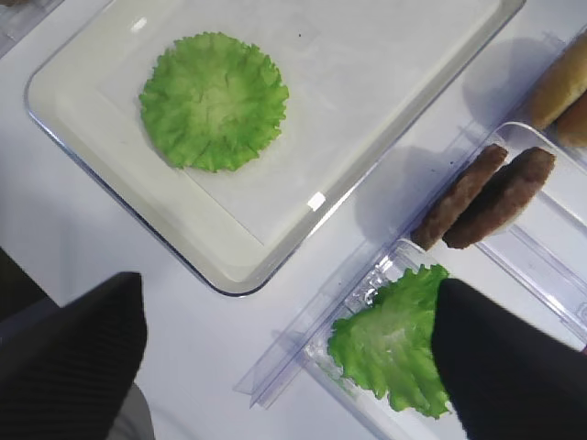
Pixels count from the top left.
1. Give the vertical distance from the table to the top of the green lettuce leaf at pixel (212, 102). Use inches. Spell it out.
One inch
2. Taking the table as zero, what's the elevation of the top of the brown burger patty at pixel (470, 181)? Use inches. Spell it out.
Four inches
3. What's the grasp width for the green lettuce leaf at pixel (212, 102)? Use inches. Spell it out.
Four inches
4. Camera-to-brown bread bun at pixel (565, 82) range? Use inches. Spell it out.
Twelve inches
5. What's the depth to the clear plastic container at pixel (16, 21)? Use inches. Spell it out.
Fifteen inches
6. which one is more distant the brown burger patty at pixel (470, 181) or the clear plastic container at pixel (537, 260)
The clear plastic container
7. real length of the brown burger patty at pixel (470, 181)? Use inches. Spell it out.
Three inches
